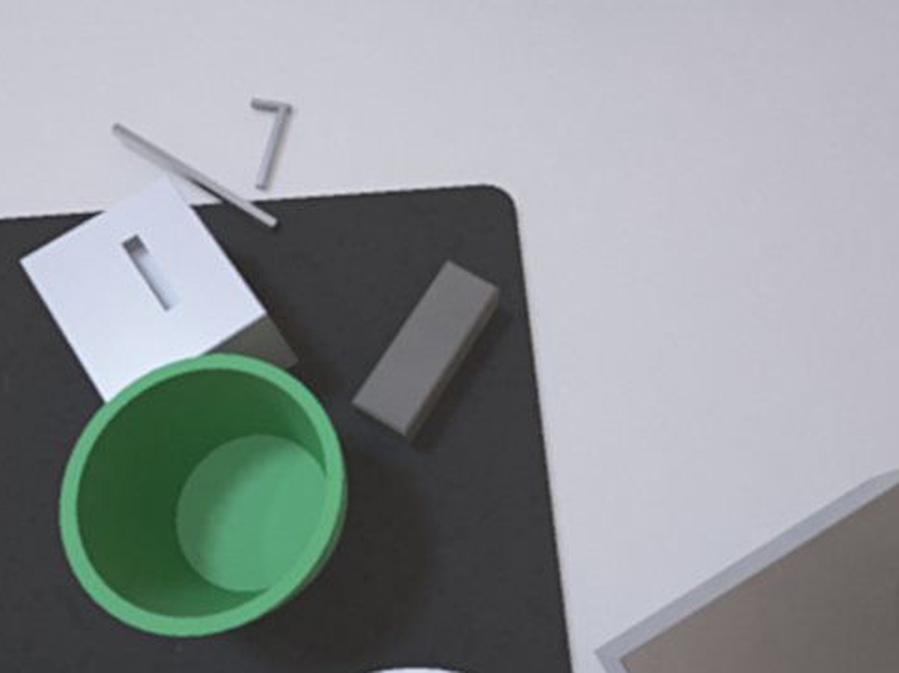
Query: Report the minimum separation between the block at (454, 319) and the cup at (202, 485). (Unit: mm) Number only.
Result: 14
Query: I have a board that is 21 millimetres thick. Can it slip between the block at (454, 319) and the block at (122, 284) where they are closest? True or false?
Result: true
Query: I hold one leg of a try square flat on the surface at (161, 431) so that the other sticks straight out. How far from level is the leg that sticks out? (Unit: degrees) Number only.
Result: 9
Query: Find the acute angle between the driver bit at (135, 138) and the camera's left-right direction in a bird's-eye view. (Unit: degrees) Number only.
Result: 34
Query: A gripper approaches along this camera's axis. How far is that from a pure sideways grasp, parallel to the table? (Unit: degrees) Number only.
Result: 69
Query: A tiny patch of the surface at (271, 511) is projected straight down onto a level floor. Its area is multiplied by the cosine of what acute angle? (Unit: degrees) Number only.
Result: 0
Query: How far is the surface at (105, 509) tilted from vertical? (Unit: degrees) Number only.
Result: 7
